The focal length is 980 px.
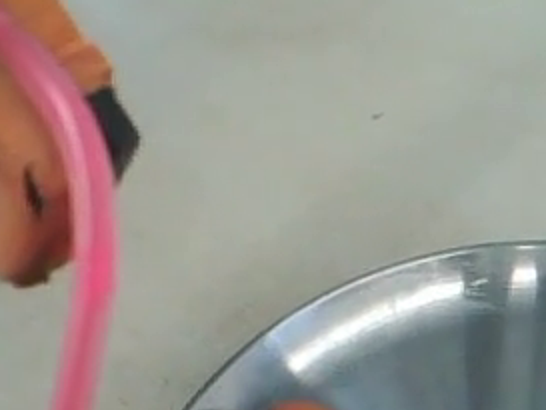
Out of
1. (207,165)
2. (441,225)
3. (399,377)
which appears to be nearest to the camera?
(399,377)

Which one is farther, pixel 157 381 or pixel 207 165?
pixel 207 165

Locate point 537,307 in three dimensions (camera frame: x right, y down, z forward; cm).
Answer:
(10.4, 4.0, 38.8)

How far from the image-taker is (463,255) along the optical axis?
1.324 ft

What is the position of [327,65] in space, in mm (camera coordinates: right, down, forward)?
(33, -85, 601)

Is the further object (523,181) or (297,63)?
(297,63)

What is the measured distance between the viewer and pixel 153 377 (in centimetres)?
44.6

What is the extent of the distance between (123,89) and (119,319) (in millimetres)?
227

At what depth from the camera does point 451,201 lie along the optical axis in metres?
0.466

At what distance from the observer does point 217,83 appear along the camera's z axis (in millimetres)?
629

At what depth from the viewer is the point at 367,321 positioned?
15.73 inches

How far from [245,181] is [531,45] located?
0.569 ft

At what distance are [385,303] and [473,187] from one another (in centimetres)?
9.8

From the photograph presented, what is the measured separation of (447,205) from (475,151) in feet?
0.135

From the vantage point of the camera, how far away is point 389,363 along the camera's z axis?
15.41 inches

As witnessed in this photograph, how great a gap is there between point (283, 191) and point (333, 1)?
0.194 m

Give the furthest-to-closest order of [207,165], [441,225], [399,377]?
[207,165]
[441,225]
[399,377]

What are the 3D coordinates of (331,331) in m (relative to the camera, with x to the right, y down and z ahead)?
(0.024, 0.051, 0.399)

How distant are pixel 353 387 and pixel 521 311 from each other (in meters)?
0.073

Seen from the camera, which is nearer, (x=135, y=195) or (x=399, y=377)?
(x=399, y=377)

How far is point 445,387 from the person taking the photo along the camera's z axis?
0.377m

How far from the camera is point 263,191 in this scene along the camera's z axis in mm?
524

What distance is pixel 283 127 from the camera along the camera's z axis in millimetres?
564
